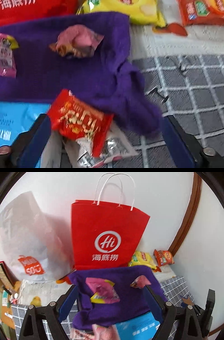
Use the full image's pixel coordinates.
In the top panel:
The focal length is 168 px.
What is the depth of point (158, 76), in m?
0.248
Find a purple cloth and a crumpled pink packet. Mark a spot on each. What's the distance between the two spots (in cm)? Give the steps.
Purple cloth: pixel (54, 71), depth ≈ 27.0 cm
Crumpled pink packet: pixel (76, 41), depth ≈ 25.6 cm
Difference across the image ≈ 6.1 cm
Depth difference = 27.0 - 25.6 = 1.4 cm
Distance = √(difference across the image² + depth difference²) = √(6.1² + 1.4²) = 6.3 cm
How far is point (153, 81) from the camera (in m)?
0.244
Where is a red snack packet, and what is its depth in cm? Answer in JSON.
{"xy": [79, 121], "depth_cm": 16.1}
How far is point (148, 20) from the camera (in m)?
0.331
